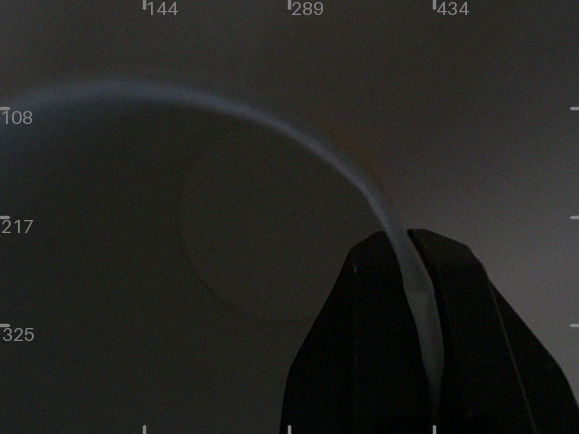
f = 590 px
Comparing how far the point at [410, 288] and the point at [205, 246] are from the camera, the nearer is the point at [410, 288].
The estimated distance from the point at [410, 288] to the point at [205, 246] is 0.09m.
